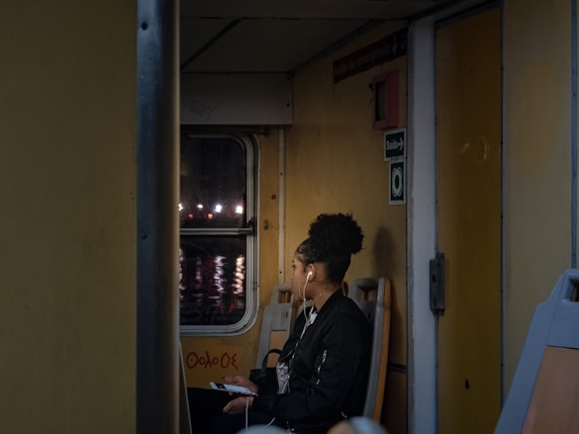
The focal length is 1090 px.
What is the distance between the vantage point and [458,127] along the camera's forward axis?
552 centimetres

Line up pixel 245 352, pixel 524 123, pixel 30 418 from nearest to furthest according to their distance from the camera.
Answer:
pixel 30 418 → pixel 524 123 → pixel 245 352

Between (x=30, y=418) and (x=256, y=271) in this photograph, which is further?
(x=256, y=271)

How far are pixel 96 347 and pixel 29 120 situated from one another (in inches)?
26.1

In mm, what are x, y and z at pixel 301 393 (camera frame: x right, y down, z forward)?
(61, 926, 5744)

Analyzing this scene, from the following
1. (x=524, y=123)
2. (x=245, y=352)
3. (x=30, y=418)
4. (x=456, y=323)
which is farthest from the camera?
(x=245, y=352)

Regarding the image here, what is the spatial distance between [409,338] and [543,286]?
1.43m

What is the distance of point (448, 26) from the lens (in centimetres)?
567

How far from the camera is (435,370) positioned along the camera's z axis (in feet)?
19.0

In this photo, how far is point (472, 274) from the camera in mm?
5342

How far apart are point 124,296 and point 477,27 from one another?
2885mm

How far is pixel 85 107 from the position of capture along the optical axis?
3032 millimetres

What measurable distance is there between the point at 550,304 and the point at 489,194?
0.99m

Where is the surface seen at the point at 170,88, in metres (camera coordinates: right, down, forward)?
(-0.33, -0.36, 3.05)

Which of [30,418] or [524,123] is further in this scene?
[524,123]

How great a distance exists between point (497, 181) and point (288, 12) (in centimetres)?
161

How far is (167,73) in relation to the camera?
3031mm

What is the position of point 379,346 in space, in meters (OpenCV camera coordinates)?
(0.49, 0.70, 6.00)

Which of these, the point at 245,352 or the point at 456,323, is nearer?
the point at 456,323

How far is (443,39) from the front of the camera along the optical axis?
574cm

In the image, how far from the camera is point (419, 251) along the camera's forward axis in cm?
583

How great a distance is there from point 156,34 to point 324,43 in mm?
4177

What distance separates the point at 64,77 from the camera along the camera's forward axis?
3028 mm
